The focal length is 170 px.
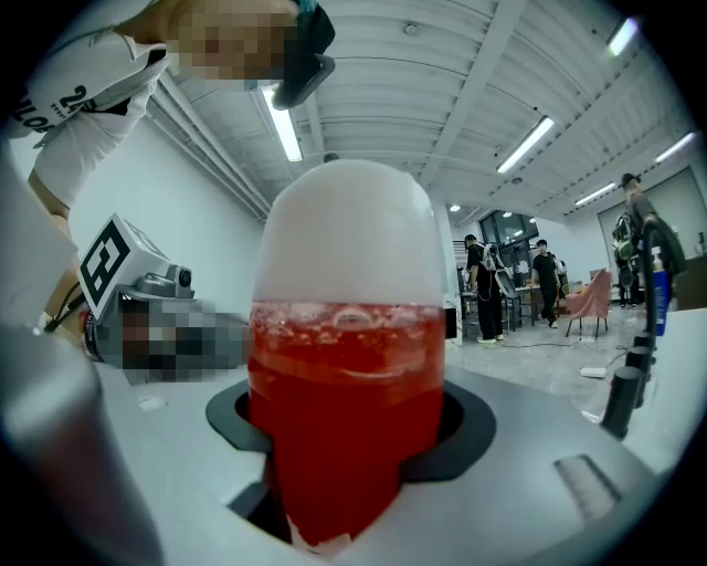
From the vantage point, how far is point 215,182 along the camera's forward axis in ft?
6.202

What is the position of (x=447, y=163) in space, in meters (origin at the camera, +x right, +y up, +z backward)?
(1.586, 1.901, -2.161)

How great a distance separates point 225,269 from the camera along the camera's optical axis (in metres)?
2.251

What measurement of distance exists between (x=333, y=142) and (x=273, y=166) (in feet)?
3.330

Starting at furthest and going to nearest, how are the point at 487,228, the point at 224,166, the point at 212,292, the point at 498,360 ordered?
the point at 487,228 → the point at 212,292 → the point at 224,166 → the point at 498,360

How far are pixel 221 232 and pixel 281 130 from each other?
5.607 feet

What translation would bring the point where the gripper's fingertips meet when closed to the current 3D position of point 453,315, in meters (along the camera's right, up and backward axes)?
(1.405, -0.431, -1.925)

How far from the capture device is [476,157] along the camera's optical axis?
192.7cm

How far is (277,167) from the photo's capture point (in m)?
2.221

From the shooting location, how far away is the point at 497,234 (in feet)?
13.444

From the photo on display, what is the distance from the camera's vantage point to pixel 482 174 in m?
2.261

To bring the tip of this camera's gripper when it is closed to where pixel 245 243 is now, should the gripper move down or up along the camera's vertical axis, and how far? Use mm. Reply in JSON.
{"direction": "up", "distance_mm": 722}

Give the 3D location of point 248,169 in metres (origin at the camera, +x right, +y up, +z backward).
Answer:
(-1.625, 1.752, -2.124)

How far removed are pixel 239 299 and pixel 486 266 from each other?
3.840 m

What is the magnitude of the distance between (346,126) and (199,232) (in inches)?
91.57

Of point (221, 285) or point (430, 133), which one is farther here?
point (221, 285)

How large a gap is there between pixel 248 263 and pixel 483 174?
4.656m

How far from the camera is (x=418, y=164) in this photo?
228.7cm

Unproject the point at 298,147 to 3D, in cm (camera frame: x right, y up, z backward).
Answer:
(-59.6, 153.4, -159.3)

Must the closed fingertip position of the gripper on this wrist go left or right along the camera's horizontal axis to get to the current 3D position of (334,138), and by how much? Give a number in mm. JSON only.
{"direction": "left", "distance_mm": 208}

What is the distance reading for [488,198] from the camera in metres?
2.766

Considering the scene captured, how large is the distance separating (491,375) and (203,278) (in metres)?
3.404

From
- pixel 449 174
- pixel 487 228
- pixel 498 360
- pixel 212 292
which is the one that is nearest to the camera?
pixel 498 360

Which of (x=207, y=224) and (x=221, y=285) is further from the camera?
(x=221, y=285)

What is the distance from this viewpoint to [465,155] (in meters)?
1.938

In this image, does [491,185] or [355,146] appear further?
[491,185]

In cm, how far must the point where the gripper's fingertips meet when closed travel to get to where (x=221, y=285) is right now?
280.8
